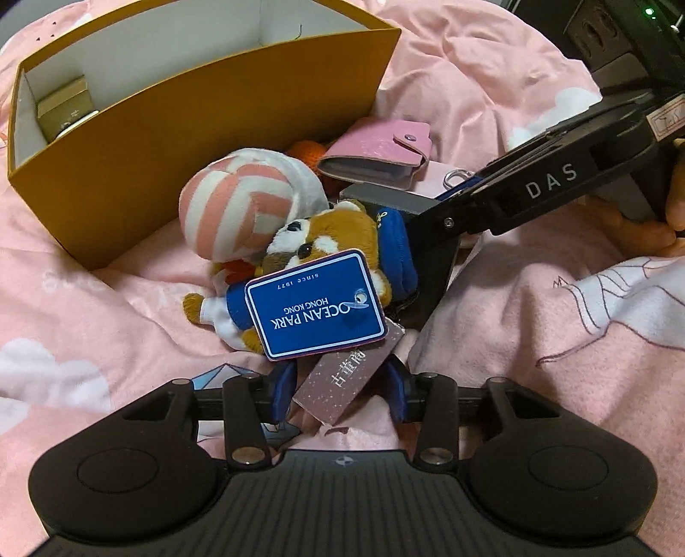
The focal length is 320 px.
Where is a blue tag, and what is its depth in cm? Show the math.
Position in the image: (317, 306)
Edge pixels: (301, 265), (328, 351)
Span in pixels = √((328 − 301)² + (351 − 265)²) = 90 px
Actual span ≈ 3.4 cm
Distance = focal length × actual span / span in pixels = 320 × 3.4 / 90 = 12.1 cm
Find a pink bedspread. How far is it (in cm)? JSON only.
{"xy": [86, 343], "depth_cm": 12.9}
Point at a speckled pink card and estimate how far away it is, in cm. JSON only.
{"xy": [341, 374], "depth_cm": 12.5}
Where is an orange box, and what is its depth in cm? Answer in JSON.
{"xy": [191, 82], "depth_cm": 13.0}
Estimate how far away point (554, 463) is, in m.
0.049
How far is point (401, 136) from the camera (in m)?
0.238
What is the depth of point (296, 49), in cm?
15.8
